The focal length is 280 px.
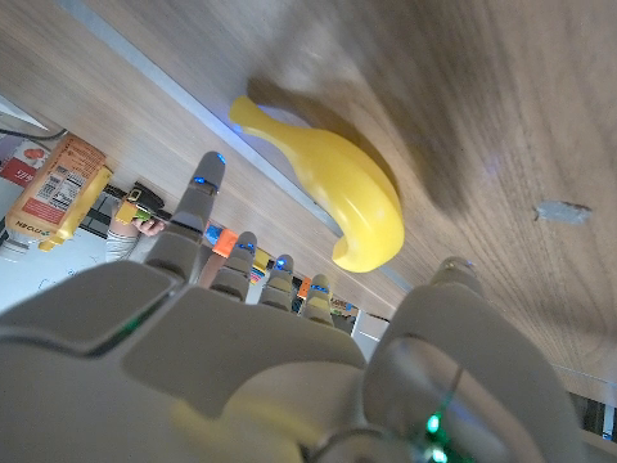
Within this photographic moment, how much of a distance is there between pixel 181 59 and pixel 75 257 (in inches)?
69.51

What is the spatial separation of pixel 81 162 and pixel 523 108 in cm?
62.4

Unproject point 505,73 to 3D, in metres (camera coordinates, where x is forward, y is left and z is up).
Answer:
(0.082, -0.059, 0.043)

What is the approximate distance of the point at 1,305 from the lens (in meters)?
1.361

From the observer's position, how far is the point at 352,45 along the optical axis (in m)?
0.097

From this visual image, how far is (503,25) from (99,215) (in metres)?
1.849

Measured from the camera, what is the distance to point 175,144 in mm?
248

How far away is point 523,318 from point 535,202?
0.191 meters

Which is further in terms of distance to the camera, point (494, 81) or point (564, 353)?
point (564, 353)

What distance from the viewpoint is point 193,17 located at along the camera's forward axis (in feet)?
0.387

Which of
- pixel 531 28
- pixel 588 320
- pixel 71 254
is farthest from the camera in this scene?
pixel 71 254

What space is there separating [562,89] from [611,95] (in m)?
0.012

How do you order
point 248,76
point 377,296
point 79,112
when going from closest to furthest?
point 248,76 → point 79,112 → point 377,296

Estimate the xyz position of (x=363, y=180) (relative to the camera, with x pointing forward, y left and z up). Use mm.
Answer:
(134, -26, 22)

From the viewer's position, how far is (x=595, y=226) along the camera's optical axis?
11.9 cm

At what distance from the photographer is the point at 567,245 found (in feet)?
0.449

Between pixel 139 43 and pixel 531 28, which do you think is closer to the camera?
pixel 531 28

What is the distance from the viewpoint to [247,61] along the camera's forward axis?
0.410 feet

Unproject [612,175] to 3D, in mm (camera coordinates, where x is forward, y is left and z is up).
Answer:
(94, -108, 18)

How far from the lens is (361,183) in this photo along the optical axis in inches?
5.28

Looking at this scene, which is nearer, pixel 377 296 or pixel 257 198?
pixel 257 198

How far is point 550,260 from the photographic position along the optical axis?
0.155 meters

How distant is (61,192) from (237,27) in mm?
539
